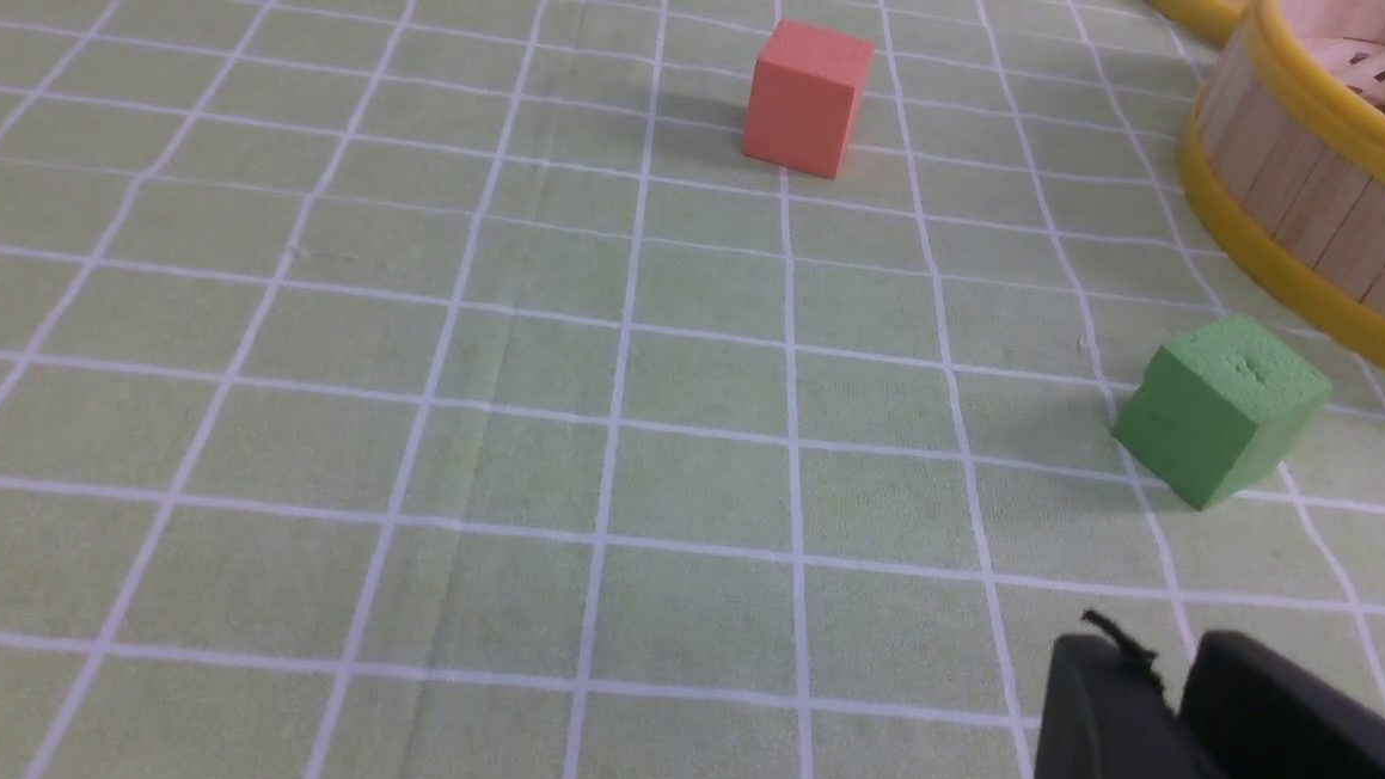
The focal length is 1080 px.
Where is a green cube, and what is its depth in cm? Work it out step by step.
Position in the image: (1227, 398)
Edge pixels: (1161, 479), (1275, 337)
Size in pixels = sqrt((1275 - 1161)^2 + (479 - 337)^2) = 182 px
Real size: about 5.0 cm
Distance = focal length * real size / size in pixels = 1080 * 5.0 / 182 = 29.7 cm
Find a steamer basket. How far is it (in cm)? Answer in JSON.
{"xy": [1344, 210], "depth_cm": 36.3}
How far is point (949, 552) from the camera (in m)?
0.284
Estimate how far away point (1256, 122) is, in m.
0.396
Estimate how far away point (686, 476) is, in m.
0.288
